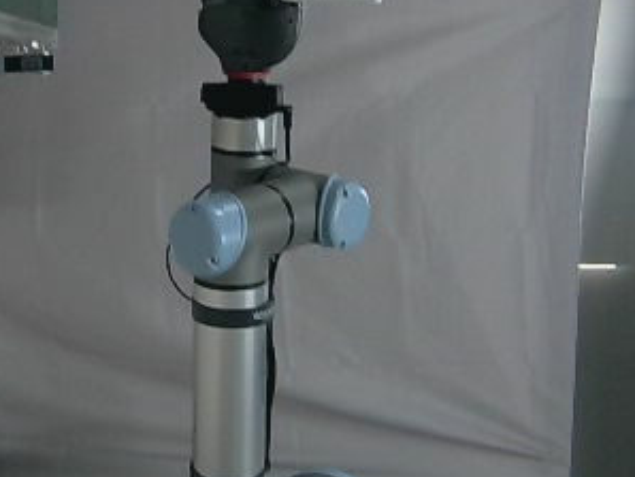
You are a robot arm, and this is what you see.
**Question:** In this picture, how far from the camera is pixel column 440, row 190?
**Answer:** 1.49 meters

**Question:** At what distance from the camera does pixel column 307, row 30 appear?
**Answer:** 1.42 meters

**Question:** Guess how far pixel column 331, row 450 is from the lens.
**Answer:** 1.52 meters

